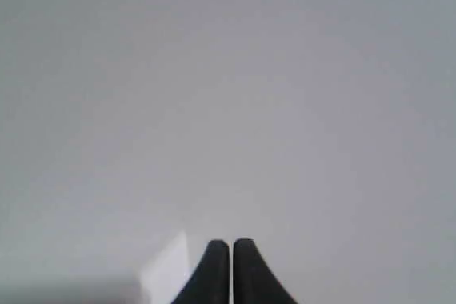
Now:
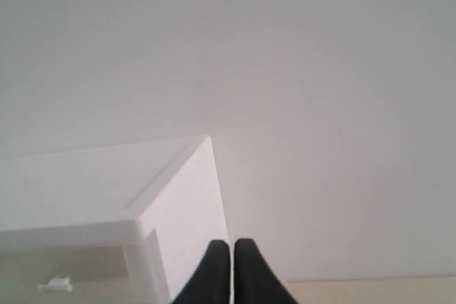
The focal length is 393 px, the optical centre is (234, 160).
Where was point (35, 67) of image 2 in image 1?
[56, 165]
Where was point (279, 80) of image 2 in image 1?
[237, 191]
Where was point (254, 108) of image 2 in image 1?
[217, 209]
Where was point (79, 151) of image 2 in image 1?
[75, 232]
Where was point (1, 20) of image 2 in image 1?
[38, 129]
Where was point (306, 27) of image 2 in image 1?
[258, 157]
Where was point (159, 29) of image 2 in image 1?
[156, 147]
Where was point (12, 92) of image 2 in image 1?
[31, 181]
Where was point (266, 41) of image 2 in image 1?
[230, 163]
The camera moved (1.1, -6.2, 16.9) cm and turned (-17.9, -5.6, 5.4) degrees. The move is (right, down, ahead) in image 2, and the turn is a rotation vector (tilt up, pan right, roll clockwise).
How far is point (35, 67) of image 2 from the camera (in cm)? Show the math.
In image 1: (56, 165)
Lens distortion: small
With the camera's turn undone = (56, 165) rotated by (17.9, 5.6, -5.4) degrees = (90, 56)
Parallax in x = 90 − 35 = 55 px
Pixels from centre = 90 − 234 = -144 px
Depth = (focal length × move right − pixels from centre × move ahead) ÷ parallax = (393 × 1.1 − (-144) × 16.9) ÷ 55 = (432.3 − (-2433.6)) ÷ 55 = 2865.9 ÷ 55 = 52.1 cm
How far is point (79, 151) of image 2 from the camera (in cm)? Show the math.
In image 1: (75, 232)
Lens distortion: small
With the camera's turn undone = (75, 232) rotated by (17.9, 5.6, -5.4) degrees = (121, 120)
Parallax in x = 121 − 79 = 42 px
Pixels from centre = 121 − 234 = -113 px
Depth = (focal length × move right − pixels from centre × move ahead) ÷ parallax = (393 × 1.1 − (-113) × 16.9) ÷ 42 = (432.3 − (-1909.7)) ÷ 42 = 2342 ÷ 42 = 55.8 cm
